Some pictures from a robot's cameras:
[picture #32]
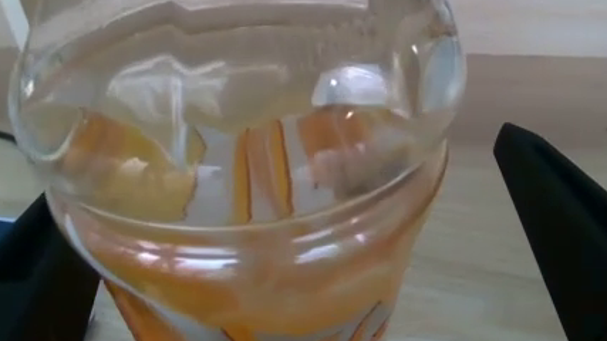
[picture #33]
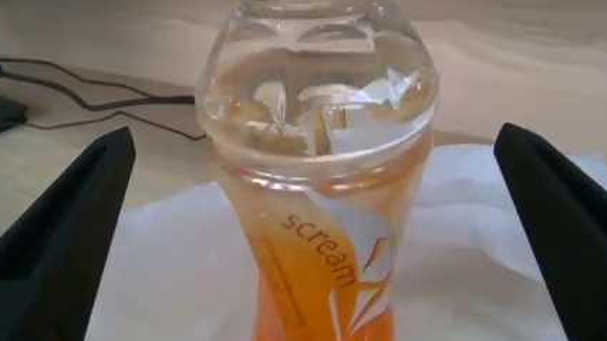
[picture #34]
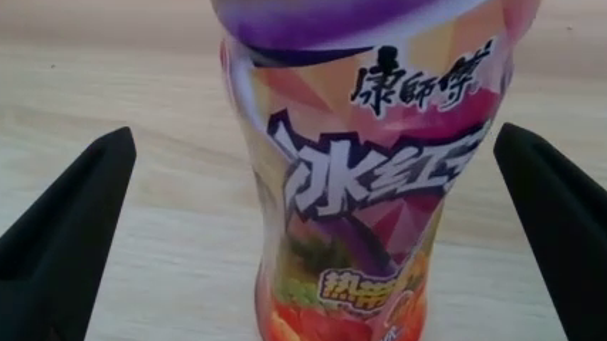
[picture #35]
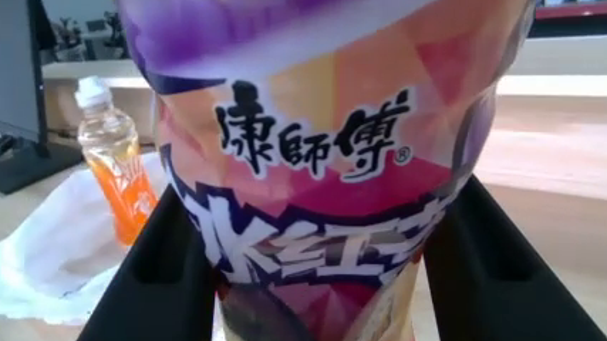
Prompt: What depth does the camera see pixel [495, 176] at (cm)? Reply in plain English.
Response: Measured from the camera, pixel [495, 176] is 58.2 cm away.

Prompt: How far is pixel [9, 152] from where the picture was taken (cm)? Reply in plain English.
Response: Pixel [9, 152] sits 108.5 cm from the camera.

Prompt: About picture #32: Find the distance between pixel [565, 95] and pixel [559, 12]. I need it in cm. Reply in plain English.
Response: distance from pixel [565, 95] to pixel [559, 12] is roughly 7.2 cm

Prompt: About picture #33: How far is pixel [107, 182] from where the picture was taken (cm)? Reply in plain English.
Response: Pixel [107, 182] lies at roughly 10.0 cm from the camera.

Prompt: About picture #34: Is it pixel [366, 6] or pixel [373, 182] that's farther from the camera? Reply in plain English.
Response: Of pixel [366, 6] and pixel [373, 182], the one sitting further away is pixel [373, 182].

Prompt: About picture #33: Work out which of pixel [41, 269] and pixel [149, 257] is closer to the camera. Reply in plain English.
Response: Depth-wise, of pixel [41, 269] and pixel [149, 257], the nearer is pixel [41, 269].

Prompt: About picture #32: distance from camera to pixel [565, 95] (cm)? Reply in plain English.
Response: The depth of pixel [565, 95] is 34.9 cm.

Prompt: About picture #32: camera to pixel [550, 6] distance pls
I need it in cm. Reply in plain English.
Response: Pixel [550, 6] appears at a camera distance of 36.5 cm.

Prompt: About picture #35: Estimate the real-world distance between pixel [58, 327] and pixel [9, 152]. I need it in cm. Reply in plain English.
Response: The segment joining pixel [58, 327] and pixel [9, 152] has a length of 81.2 cm.

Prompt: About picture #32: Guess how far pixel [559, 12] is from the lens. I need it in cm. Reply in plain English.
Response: From the lens, pixel [559, 12] is about 36.7 cm away.

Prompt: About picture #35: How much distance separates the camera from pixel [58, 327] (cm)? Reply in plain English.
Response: The distance between the lens and pixel [58, 327] is 45.7 cm.

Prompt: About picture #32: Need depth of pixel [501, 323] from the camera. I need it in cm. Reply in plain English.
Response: The camera is separated from pixel [501, 323] by 21.5 cm.

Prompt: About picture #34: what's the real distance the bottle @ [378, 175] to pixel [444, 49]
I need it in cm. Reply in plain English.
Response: The bottle @ [378, 175] and pixel [444, 49] sit about 2.7 cm from each other.

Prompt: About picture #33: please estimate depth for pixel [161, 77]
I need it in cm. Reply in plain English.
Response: Along the camera's viewing axis, pixel [161, 77] is 49.6 cm out.

